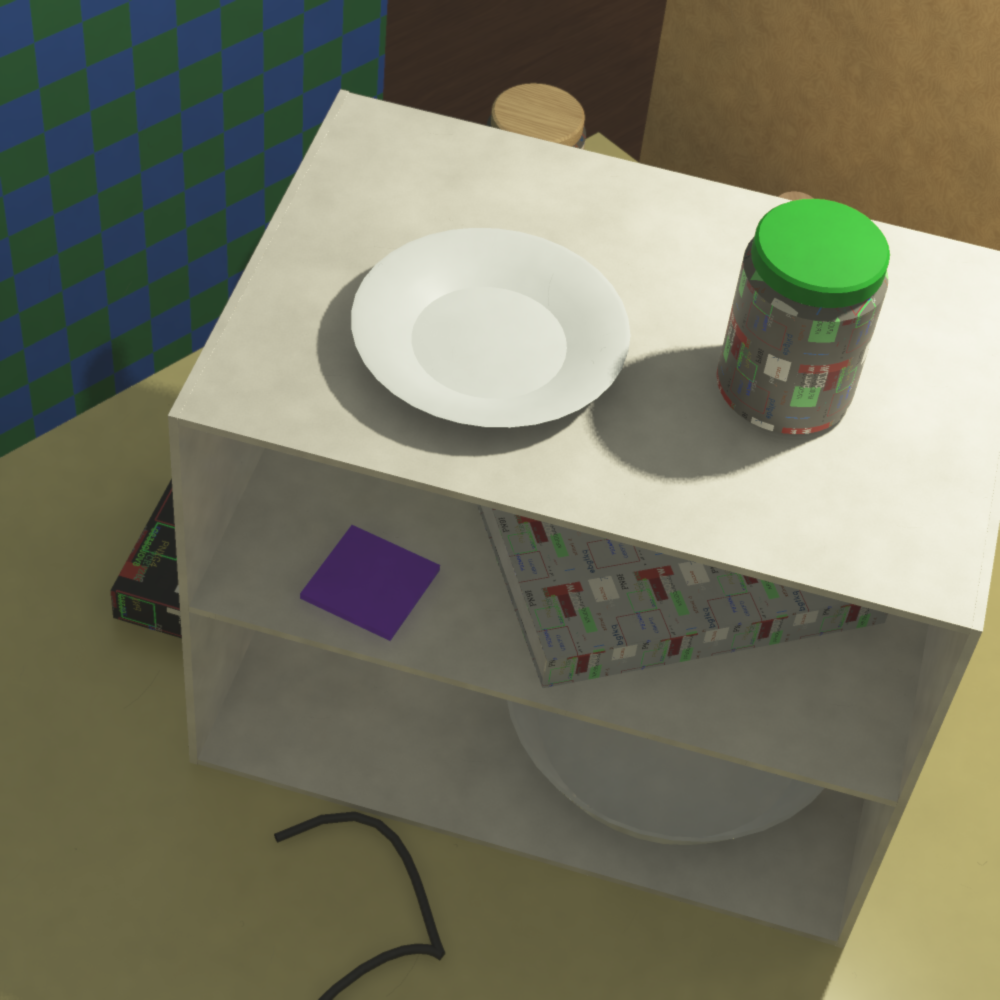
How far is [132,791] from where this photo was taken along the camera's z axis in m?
1.39

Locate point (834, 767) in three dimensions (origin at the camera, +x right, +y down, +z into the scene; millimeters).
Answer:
(200, 160, 1230)

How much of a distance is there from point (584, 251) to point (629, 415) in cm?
13.5

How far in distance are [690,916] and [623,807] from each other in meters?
0.09

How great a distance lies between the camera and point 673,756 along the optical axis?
1.43 meters

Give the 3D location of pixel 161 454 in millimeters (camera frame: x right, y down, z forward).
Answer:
(-260, -35, 1580)

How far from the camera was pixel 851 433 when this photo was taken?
3.839 ft

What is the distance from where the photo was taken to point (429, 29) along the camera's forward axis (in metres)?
3.29

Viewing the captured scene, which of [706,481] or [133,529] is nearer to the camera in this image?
[706,481]

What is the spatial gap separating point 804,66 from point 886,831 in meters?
0.76

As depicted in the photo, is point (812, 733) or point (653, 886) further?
point (653, 886)

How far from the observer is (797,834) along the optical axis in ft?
4.59

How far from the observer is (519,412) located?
3.743 ft

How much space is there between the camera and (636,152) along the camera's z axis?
123.46 inches

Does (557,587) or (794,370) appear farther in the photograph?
(557,587)

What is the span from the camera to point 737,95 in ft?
5.98

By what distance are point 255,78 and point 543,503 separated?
986 millimetres
